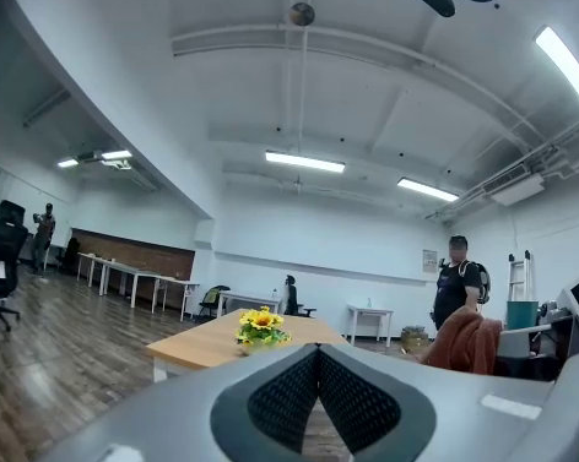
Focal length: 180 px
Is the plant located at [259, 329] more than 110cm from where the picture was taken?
nope
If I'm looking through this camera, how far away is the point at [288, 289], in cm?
312.0cm
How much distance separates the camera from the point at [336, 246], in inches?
151.4in
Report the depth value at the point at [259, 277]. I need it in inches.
150.4in
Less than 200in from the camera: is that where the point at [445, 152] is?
yep
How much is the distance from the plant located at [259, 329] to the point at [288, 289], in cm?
263.9cm
